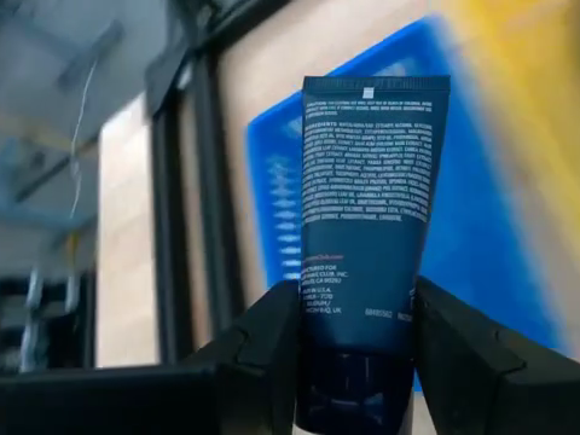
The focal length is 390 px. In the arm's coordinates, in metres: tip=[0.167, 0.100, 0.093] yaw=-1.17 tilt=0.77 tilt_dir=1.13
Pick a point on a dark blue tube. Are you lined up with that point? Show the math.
Dark blue tube: pixel (376, 116)
Where the gripper would land if it went straight down: (460, 294)
Error right in the image ≈ 0.019 m (as if seen from straight overhead; perspective puts the point's pixel left of the landing spot)
Error up in the image ≈ 0.038 m
Image right, in the arm's axes = (cos(yaw), sin(yaw)) = (cos(-1.17), sin(-1.17)) = (0.390, -0.921)
Image up, in the arm's axes = (-sin(yaw), cos(yaw)) = (0.921, 0.390)
Move = error right × image right + error up × image up = 0.019 × (0.390, -0.921) + 0.038 × (0.921, 0.390) = (0.042, -0.003) m
New position = tip + move = (0.167, 0.100) + (0.042, -0.003) = (0.209, 0.097) m
Distance to move = √(0.042² + (-0.003)²) = 0.042 m
Lined up (within 0.02 m)? 0.042 ≥ 0.02, so no
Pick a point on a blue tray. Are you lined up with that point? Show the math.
Blue tray: pixel (475, 260)
Where the gripper would land if it went straight down: (460, 294)
Error right in the image ≈ 0.010 m
Error up in the image ≈ 0.018 m
Image right, in the arm's axes = (cos(yaw), sin(yaw)) = (cos(-1.17), sin(-1.17)) = (0.390, -0.921)
Image up, in the arm's axes = (-sin(yaw), cos(yaw)) = (0.921, 0.390)
Move = error right × image right + error up × image up = 0.010 × (0.390, -0.921) + 0.018 × (0.921, 0.390) = (0.020, -0.002) m
New position = tip + move = (0.167, 0.100) + (0.020, -0.002) = (0.187, 0.098) m
Distance to move = √(0.020² + (-0.002)²) = 0.02010 m
Lined up (within 0.02 m)? 0.02010 ≥ 0.02, so no
